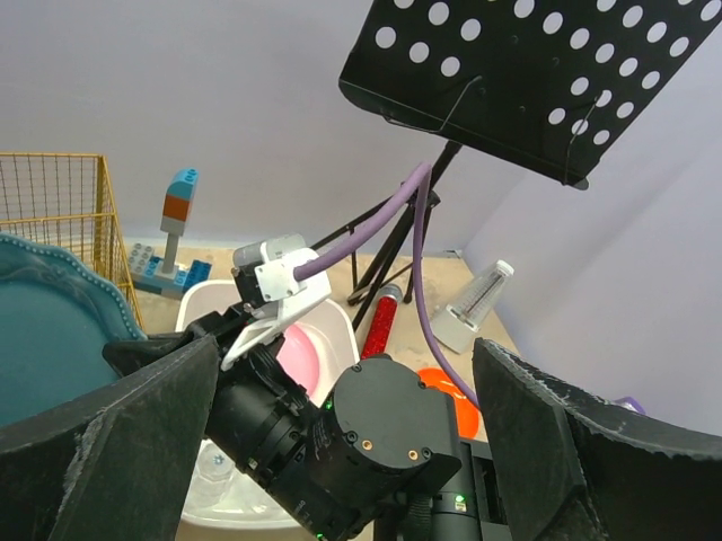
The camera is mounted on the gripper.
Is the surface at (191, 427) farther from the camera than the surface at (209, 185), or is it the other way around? surface at (209, 185)
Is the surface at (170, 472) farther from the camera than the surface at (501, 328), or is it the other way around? surface at (501, 328)
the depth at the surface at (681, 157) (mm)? 760
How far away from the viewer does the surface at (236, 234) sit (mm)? 874
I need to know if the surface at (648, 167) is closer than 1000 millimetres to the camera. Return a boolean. true
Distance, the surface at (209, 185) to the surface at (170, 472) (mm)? 727
